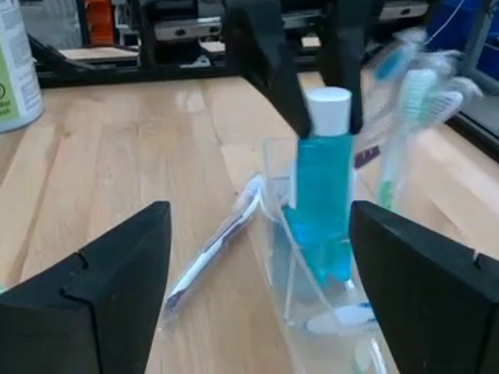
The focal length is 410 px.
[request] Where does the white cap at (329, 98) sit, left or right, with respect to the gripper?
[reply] Right
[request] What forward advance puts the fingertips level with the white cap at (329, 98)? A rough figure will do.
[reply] About 11 cm
